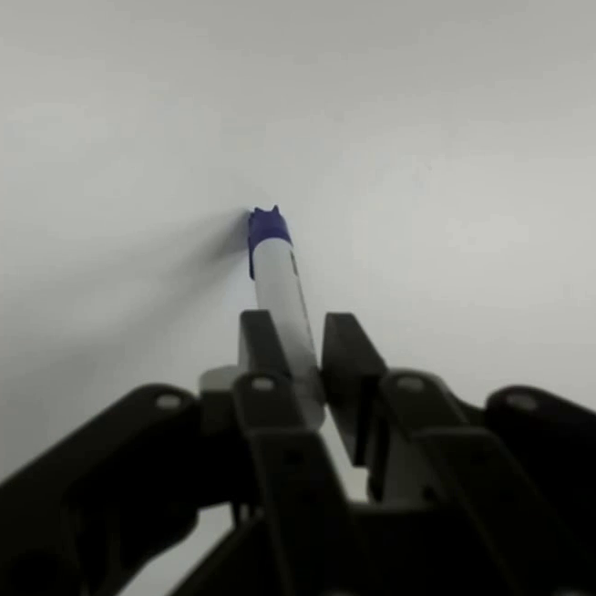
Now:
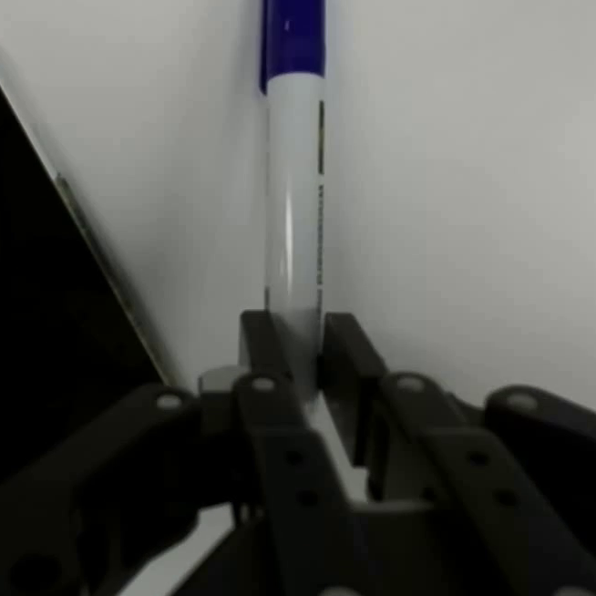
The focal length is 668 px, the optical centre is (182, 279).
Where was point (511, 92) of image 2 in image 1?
[146, 189]
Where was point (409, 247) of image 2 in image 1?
[91, 319]
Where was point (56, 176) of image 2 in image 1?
out of view
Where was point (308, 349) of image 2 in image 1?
moved
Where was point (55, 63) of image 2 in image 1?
out of view
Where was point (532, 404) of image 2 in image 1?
on the gripper
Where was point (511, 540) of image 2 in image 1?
on the gripper
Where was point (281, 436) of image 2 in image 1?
on the gripper
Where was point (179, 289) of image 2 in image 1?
out of view
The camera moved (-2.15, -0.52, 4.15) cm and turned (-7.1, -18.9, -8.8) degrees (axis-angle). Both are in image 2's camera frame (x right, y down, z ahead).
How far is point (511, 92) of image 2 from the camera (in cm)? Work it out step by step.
Match in image 1: (146, 189)
Lens distortion: small
With the camera's turn undone = (146, 189) rotated by (7.1, 18.9, 8.8) degrees = (395, 110)
Disparity in x = 395 - 511 = -116 px
Pixels from centre = 395 - 182 = 213 px
Depth = (focal length * move right - pixels from centre * move ahead) / disparity = (668 * (-2.15) - 213 * 4.15) / (-116) = (-1436.2 - 883.95) / (-116) = -2320.15 / (-116) = 20.0 cm
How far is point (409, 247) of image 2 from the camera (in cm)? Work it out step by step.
Match in image 1: (91, 319)
Lens distortion: small
With the camera's turn undone = (91, 319) rotated by (7.1, 18.9, 8.8) degrees = (314, 238)
Disparity in x = 314 - 409 = -95 px
Pixels from centre = 314 - 182 = 132 px
Depth = (focal length * move right - pixels from centre * move ahead) / disparity = (668 * (-2.15) - 132 * 4.15) / (-95) = (-1436.2 - 547.8) / (-95) = -1984 / (-95) = 20.9 cm
